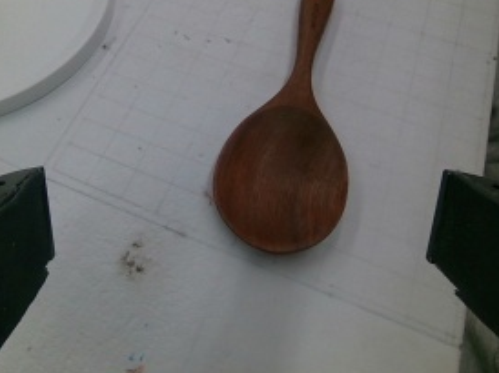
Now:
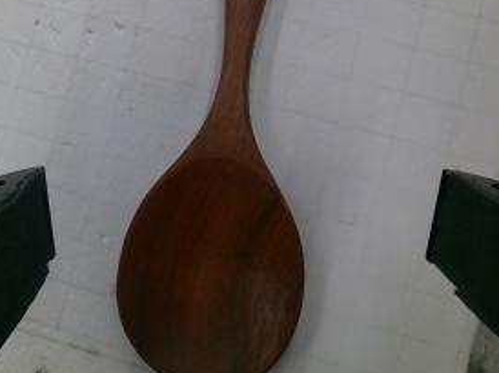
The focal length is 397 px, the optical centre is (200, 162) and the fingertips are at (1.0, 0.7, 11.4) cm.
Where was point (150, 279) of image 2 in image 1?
[238, 174]
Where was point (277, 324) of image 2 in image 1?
[328, 211]
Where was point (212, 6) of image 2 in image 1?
[287, 38]
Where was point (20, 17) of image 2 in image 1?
[165, 28]
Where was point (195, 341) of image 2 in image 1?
[267, 220]
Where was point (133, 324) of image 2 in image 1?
[223, 204]
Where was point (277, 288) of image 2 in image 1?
[328, 189]
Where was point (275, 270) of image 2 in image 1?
[327, 177]
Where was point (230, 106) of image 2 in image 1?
[300, 79]
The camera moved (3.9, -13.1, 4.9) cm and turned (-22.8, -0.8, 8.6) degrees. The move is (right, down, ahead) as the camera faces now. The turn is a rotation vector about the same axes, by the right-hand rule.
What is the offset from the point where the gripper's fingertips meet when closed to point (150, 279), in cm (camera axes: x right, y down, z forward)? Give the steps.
Match in image 1: (238, 174)
Lens distortion: small
Corrected for the turn = (238, 174) rotated by (22.8, 0.8, -8.6) degrees = (236, 3)
Disparity in y = 3 − 279 = -276 px
Pixels from centre = 3 − 162 = -159 px
Depth = (focal length × move down − pixels from centre × move ahead) ÷ disparity = (397 × (-13.1) − (-159) × 4.9) ÷ (-276) = (-5200.7 − (-779.1)) ÷ (-276) = -4421.6 ÷ (-276) = 16.0 cm
Right of the camera = (x − centre x) × depth ÷ focal length = (150 − 200) × 16.0 ÷ 397 = -2.0 cm
Down from the camera = (y − centre y) × depth ÷ focal length = (279 − 162) × 16.0 ÷ 397 = 4.7 cm
From the fingertips = (right, down, depth) − fingertips = (-2.0, 4.7, 16.0) − (1.0, 0.7, 11.4) = (-3.0, 4.0, 4.6) cm
Between the fingers? no
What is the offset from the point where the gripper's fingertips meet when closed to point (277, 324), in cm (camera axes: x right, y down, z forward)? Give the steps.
Match in image 1: (328, 211)
Lens distortion: small
Corrected for the turn = (328, 211) rotated by (22.8, 0.8, -8.6) degrees = (333, 29)
Disparity in y = 29 − 324 = -295 px
Pixels from centre = 29 − 162 = -133 px
Depth = (focal length × move down − pixels from centre × move ahead) ÷ disparity = (397 × (-13.1) − (-133) × 4.9) ÷ (-295) = (-5200.7 − (-651.7)) ÷ (-295) = -4549 ÷ (-295) = 15.4 cm
Right of the camera = (x − centre x) × depth ÷ focal length = (277 − 200) × 15.4 ÷ 397 = 3.0 cm
Down from the camera = (y − centre y) × depth ÷ focal length = (324 − 162) × 15.4 ÷ 397 = 6.3 cm
From the fingertips = (right, down, depth) − fingertips = (3.0, 6.3, 15.4) − (1.0, 0.7, 11.4) = (2.0, 5.6, 4.0) cm
Between the fingers? no
